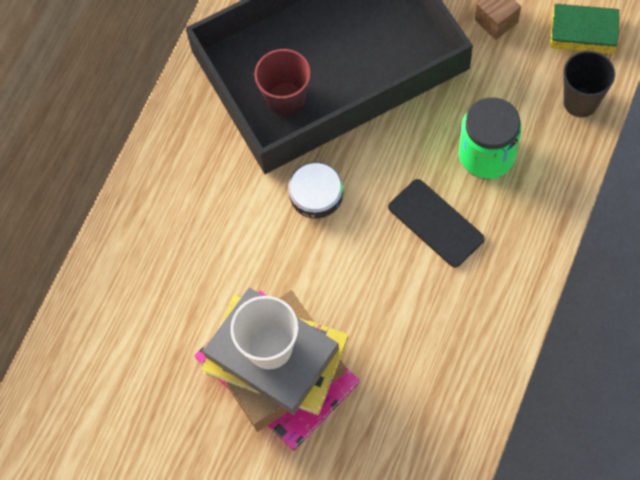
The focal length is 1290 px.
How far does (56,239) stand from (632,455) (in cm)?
121.3

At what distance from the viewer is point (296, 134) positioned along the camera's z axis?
1.98 m

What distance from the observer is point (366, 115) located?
2.05 metres

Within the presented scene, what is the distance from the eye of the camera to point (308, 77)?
2.01 m

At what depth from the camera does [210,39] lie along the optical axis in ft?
6.95

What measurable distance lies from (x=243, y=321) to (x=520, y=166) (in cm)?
54.3

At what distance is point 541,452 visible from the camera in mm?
2538

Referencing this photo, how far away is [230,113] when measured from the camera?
6.769 ft

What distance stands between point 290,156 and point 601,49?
53.6cm

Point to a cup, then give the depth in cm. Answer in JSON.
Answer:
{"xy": [587, 80], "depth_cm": 205.2}

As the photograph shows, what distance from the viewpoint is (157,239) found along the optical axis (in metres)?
2.01

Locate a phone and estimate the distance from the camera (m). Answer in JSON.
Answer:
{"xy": [436, 223], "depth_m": 1.990}

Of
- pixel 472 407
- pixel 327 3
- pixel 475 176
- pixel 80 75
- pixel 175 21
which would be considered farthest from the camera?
pixel 175 21

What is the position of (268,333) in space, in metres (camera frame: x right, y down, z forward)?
(-0.073, 0.132, 1.823)

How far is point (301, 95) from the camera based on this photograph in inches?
79.53

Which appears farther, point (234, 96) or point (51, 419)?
point (234, 96)

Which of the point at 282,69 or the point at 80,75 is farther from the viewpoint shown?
the point at 80,75

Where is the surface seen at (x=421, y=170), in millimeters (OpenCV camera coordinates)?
(160, -110, 2034)

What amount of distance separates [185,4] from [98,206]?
2.853ft
